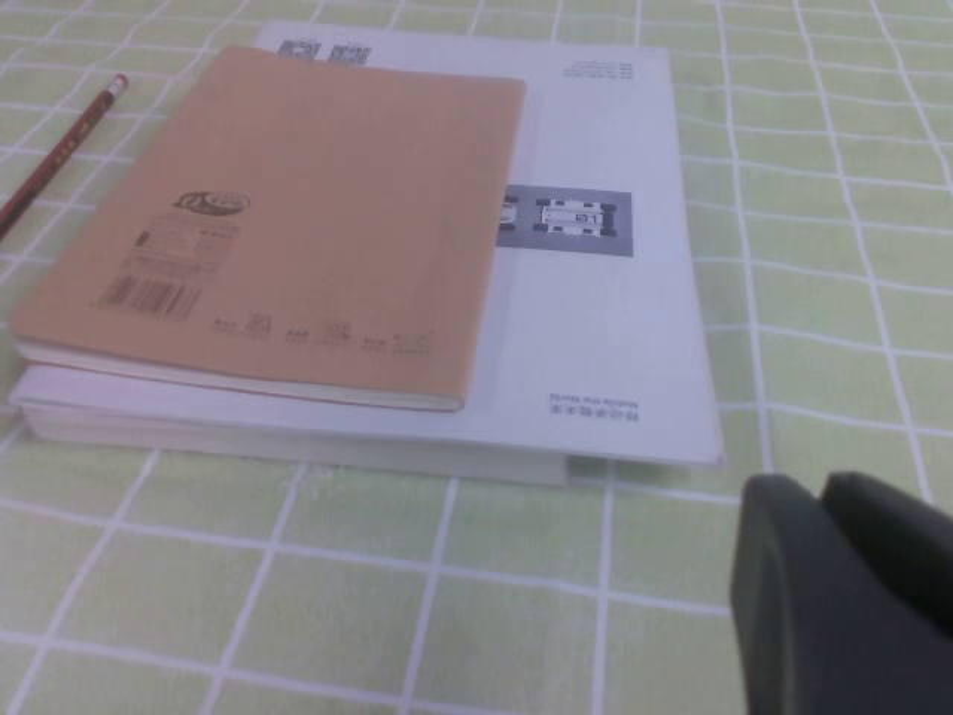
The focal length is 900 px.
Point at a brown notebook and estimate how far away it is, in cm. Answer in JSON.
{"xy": [295, 242], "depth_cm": 32.1}
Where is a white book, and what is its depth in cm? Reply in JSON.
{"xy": [590, 368], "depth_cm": 28.8}
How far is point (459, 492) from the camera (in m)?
0.27
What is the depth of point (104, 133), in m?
0.44
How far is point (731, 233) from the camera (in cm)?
37.5
